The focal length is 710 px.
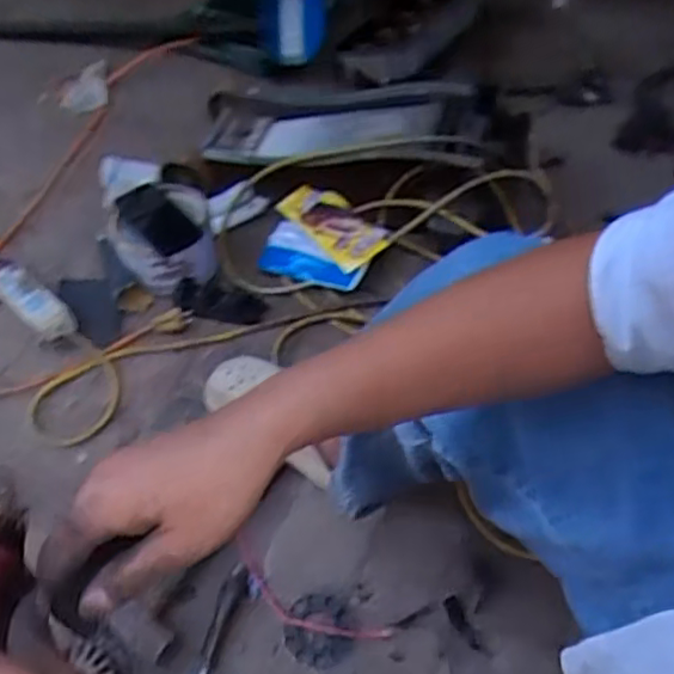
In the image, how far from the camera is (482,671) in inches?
29.93

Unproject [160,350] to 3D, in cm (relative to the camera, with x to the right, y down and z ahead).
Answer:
(-25.4, 2.0, 102.5)

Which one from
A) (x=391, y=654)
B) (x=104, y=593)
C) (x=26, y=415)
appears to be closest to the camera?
(x=104, y=593)

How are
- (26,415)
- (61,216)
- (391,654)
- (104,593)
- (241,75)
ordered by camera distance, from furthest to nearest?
(241,75)
(61,216)
(26,415)
(391,654)
(104,593)

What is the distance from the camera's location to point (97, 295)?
1058 mm

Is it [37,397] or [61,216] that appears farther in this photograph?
[61,216]

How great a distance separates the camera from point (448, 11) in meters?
1.41

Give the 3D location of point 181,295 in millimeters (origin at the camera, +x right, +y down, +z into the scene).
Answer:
(-234, -62, 1068)

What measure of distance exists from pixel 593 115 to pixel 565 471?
96.3cm

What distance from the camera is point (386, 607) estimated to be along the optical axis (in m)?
0.80

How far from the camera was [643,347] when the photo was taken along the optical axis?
368 mm

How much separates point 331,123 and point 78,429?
61.1 centimetres

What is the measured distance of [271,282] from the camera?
1092 millimetres

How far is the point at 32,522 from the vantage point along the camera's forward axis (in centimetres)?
88.6

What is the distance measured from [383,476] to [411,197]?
20.00 inches

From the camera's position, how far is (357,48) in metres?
1.36

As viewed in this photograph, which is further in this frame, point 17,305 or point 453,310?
point 17,305

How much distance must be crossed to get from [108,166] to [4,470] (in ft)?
1.85

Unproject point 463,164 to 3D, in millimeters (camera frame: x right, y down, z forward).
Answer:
(181, -248, 1023)

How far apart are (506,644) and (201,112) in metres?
1.07

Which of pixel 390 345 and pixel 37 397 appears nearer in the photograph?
pixel 390 345

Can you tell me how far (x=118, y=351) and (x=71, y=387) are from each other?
0.08 metres

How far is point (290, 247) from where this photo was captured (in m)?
1.12
